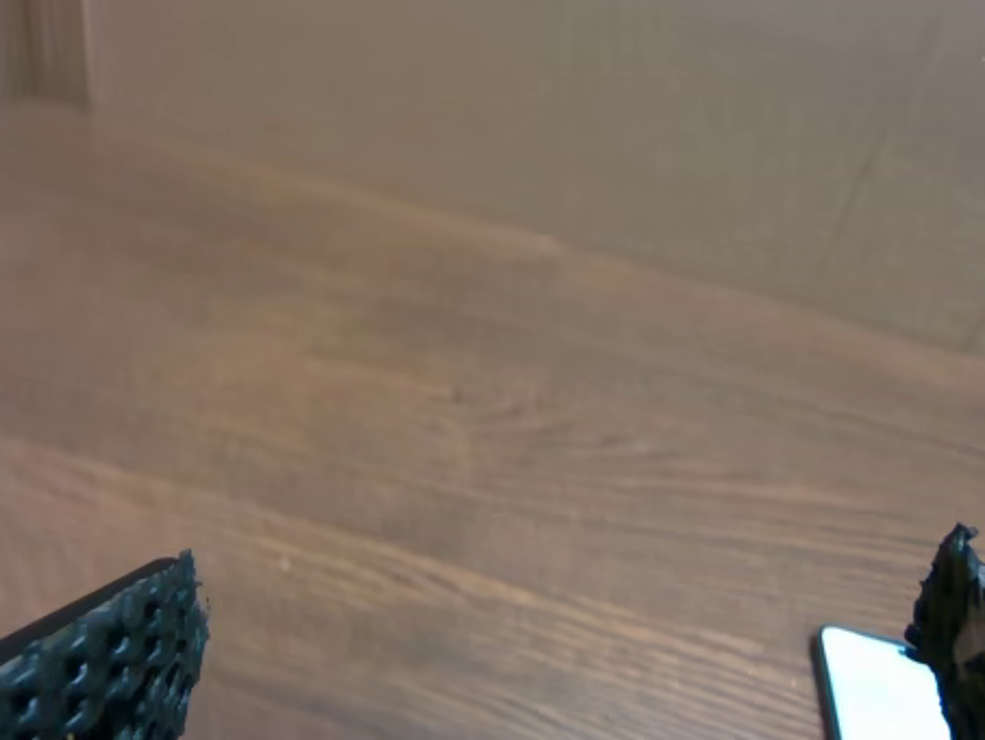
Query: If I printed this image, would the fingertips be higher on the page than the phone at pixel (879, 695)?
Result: Yes.
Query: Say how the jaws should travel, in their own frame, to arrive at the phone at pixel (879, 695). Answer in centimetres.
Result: Right by 13.9 centimetres, down by 18.0 centimetres, forward by 12.4 centimetres.
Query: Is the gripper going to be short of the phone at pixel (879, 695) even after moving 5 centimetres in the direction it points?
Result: Yes.
